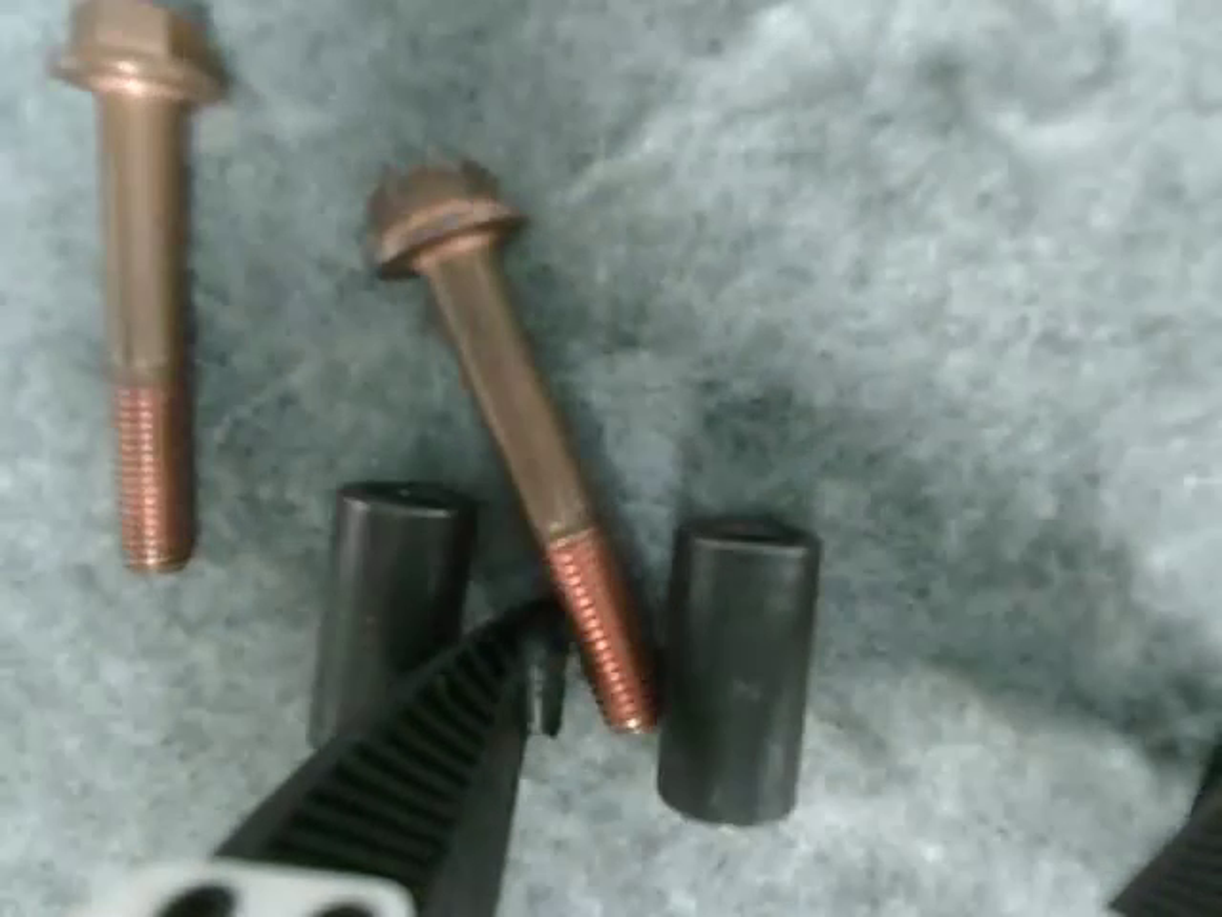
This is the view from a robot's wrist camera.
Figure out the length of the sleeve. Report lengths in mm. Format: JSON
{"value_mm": 38}
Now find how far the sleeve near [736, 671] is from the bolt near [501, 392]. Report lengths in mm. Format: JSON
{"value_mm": 45}
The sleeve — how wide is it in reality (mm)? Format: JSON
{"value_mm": 18}
